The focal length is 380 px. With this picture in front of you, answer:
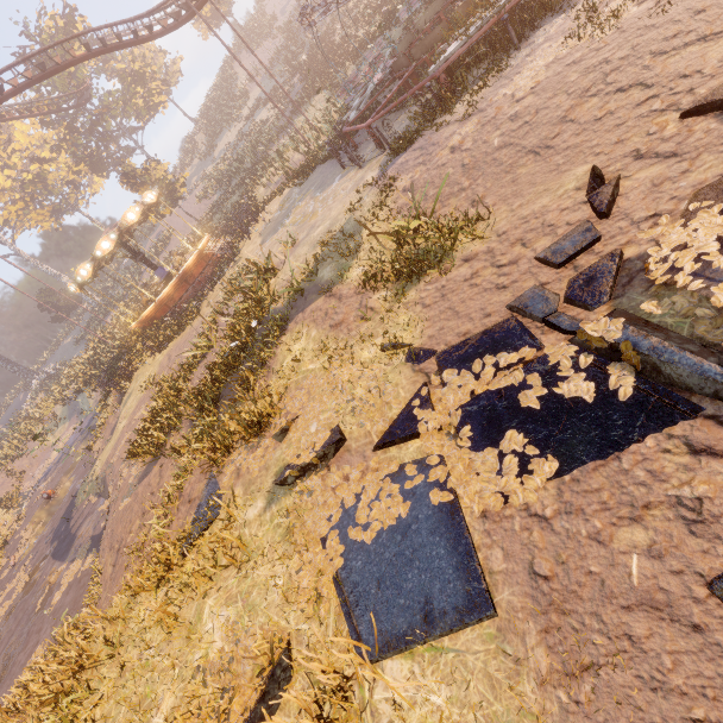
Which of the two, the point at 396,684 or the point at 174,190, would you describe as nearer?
the point at 396,684

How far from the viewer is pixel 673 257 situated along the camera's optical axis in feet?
11.1

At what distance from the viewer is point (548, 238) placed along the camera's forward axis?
4882 millimetres

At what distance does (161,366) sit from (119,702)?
13.9m

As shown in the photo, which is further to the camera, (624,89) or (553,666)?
(624,89)

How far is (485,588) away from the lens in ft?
9.73

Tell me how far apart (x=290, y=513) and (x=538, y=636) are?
3.21 meters

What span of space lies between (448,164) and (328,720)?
863 centimetres

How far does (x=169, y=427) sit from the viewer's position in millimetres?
9943

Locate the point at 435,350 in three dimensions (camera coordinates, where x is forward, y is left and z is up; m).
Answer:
(5.08, -0.99, 0.15)

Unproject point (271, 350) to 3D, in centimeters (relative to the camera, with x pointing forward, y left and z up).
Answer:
(813, 191, 23)

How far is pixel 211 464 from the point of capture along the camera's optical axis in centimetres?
728

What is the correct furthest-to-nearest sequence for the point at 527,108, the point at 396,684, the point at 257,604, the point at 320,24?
the point at 320,24 → the point at 527,108 → the point at 257,604 → the point at 396,684

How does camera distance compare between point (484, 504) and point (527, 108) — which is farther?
point (527, 108)

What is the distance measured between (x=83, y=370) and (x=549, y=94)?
35.1 metres

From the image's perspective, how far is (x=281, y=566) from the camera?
4614 millimetres

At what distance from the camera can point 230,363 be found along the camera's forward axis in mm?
9663

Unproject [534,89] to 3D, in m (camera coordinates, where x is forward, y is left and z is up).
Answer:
(6.92, -3.12, 4.89)

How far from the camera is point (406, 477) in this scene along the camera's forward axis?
4.18m

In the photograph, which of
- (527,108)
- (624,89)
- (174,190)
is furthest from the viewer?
(174,190)

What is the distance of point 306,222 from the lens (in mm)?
14170

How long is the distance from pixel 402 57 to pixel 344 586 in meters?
15.5

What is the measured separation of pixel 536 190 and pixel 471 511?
4.76m
